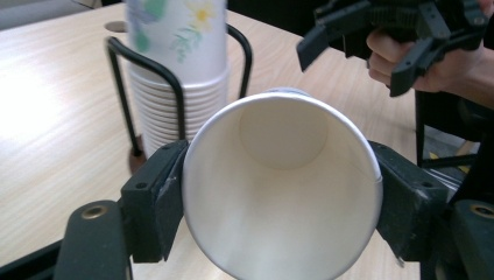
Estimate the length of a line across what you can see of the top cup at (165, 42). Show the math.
Real size ≈ 5.8 cm
Edge pixels: (129, 42), (225, 42)
Size in pixels = 225 − 129 = 96 px
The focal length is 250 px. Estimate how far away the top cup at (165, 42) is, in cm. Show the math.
Distance = focal length × real size ÷ size in pixels = 250 × 5.8 ÷ 96 = 15.1 cm
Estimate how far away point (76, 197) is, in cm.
21.2
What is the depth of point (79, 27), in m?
0.418
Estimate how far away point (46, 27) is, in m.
0.400
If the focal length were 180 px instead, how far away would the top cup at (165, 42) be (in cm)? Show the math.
Distance = focal length × real size ÷ size in pixels = 180 × 5.8 ÷ 96 = 10.9 cm
